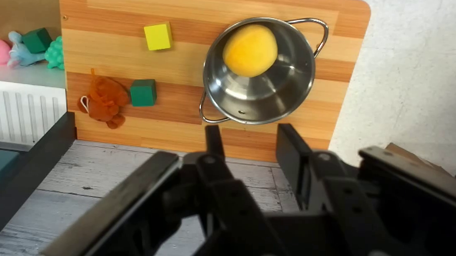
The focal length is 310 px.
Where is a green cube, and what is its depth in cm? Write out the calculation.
Location: (143, 90)
Endpoints: (142, 79), (144, 106)
Apparent size = √((144 - 142)² + (106 - 79)²) = 27 px
Real size ≈ 3.7 cm
Distance = focal length × real size / apparent size = 310 × 3.7 / 27 = 42.5 cm
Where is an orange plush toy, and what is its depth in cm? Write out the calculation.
Location: (107, 97)
Endpoints: (95, 119), (115, 81)
Apparent size = √((115 - 95)² + (119 - 81)²) = 43 px
Real size ≈ 6.1 cm
Distance = focal length × real size / apparent size = 310 × 6.1 / 43 = 44.0 cm
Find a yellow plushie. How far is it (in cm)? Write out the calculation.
Location: (250, 49)
Endpoints: (231, 70), (271, 31)
Apparent size = √((271 - 231)² + (70 - 31)²) = 56 px
Real size ≈ 6.4 cm
Distance = focal length × real size / apparent size = 310 × 6.4 / 56 = 35.4 cm
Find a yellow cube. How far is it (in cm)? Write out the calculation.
Location: (157, 31)
Endpoints: (145, 39), (170, 34)
Apparent size = √((170 - 145)² + (39 - 34)²) = 25 px
Real size ≈ 3.2 cm
Distance = focal length × real size / apparent size = 310 × 3.2 / 25 = 39.7 cm
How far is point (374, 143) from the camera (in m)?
1.149
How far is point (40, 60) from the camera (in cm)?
53.5
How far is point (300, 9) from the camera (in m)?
0.387
